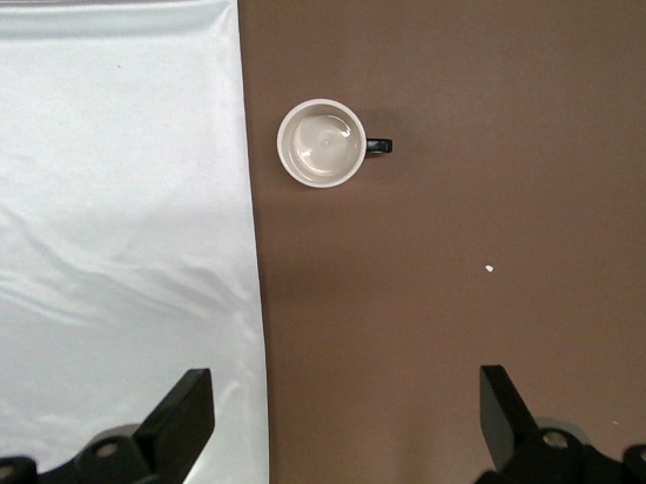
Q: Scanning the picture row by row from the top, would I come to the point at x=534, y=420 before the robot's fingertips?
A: no
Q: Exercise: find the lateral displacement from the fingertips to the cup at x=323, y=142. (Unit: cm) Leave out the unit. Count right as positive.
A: -5.3
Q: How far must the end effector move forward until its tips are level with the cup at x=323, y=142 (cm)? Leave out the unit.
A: 42.1
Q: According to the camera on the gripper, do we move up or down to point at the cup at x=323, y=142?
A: up
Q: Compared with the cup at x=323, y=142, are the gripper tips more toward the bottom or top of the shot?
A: bottom
